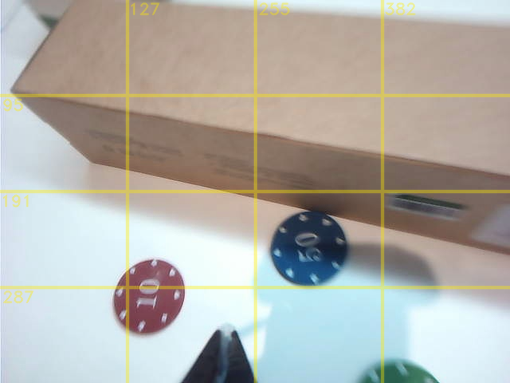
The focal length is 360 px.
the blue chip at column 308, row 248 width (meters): 0.039
